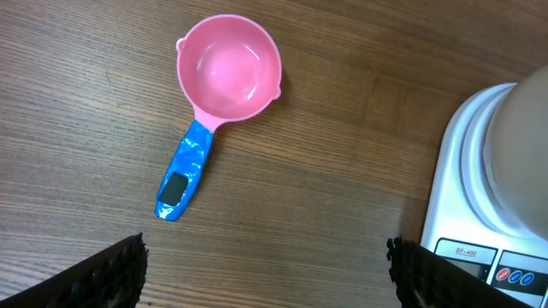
- with the scoop @ (229,61) stationary, does the gripper need to move left to line up with it? (yes/no)
- yes
- Does moving the gripper forward 0.3 m result in the fingertips passing the blue button @ (527,277)? (yes/no)
- yes
- gripper needs to avoid the white scale @ (473,235) — move left or right?
- left
- Is the claw hovering to the left of the blue button @ (527,277)? (yes/no)
- yes
